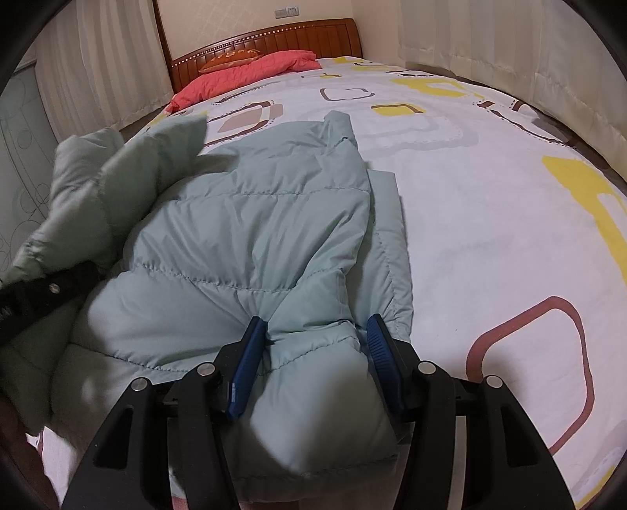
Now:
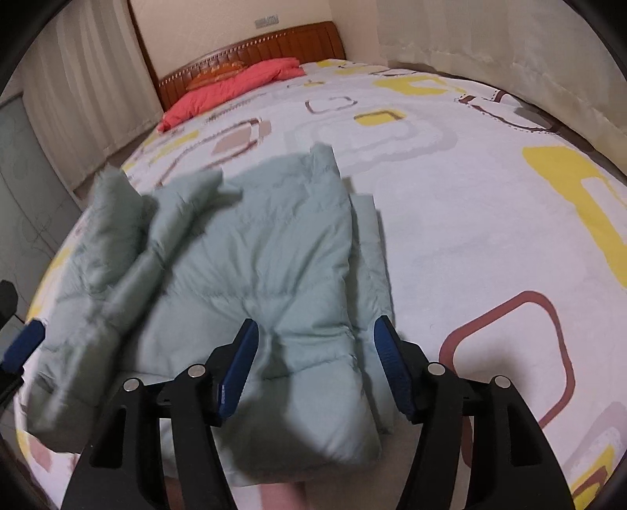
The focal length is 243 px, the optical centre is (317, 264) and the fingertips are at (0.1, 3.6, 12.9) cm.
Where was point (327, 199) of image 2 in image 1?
[342, 175]
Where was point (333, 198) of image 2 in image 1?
[349, 175]
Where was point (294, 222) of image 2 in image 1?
[301, 199]
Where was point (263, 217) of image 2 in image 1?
[265, 189]
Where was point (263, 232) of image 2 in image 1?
[263, 207]
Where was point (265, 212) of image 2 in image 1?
[267, 183]
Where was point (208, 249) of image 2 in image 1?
[196, 222]
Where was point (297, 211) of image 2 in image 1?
[306, 186]
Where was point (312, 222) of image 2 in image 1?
[323, 201]
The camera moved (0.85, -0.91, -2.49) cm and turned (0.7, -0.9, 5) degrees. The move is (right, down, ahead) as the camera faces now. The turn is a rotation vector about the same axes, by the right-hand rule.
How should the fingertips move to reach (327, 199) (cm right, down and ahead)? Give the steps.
In image 1: (342, 175)
Lens distortion: too large to triangulate
Estimated depth ≈ 16.1 cm
Right of the camera = (x - centre x) × depth / focal length = (327 - 317) × 16.1 / 243 = 0.7 cm
Down from the camera = (y - centre y) × depth / focal length = (199 - 264) × 16.1 / 243 = -4.3 cm
Offset = (right, down, depth) - fingertips = (0.7, -4.3, 16.1) - (0.1, 3.6, 12.9) = (0.6, -7.9, 3.2) cm
Between the fingers? no
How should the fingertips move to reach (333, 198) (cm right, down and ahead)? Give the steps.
In image 1: (349, 175)
Lens distortion: too large to triangulate
Estimated depth ≈ 16.0 cm
Right of the camera ≈ 1.1 cm
Down from the camera ≈ -4.5 cm
Offset = (right, down, depth) - fingertips = (1.1, -4.5, 16.0) - (0.1, 3.6, 12.9) = (1.0, -8.1, 3.1) cm
Between the fingers? no
